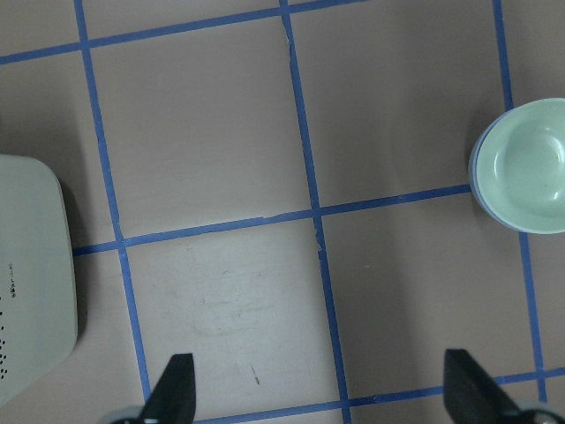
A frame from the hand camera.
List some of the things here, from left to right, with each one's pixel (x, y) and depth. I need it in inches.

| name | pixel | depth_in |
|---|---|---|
| white plastic device | [38, 307] | 16.5 |
| light green bowl | [516, 170] | 18.6 |

